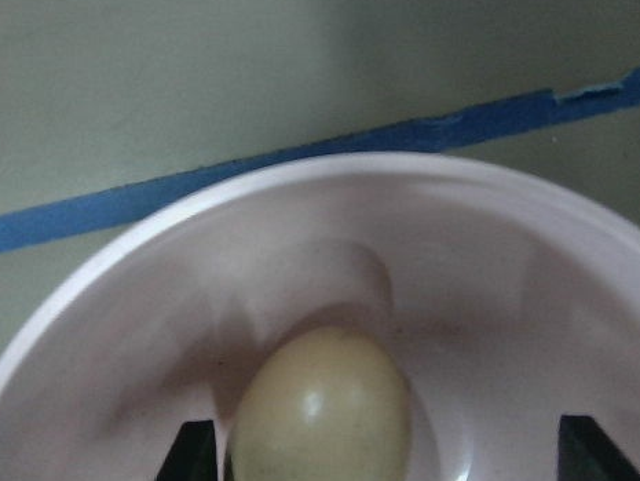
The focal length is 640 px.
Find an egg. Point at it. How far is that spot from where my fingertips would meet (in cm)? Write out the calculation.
Where the fingertips would meet: at (383, 441), depth ≈ 16.0 cm
Egg: at (317, 430), depth ≈ 13.9 cm
Ahead = object depth - fingertip depth = 13.9 - 16.0 = -2.1 cm
Right of the fingertips ≈ -1.6 cm
Down from the fingertips ≈ -1.0 cm
Distance = √(ahead² + right² + down²) = √((-2.1)² + (-1.6)² + (-1.0)²) = 2.8 cm
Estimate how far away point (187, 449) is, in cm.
13.3
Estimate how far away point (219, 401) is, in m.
0.163
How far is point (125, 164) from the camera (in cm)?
17.0
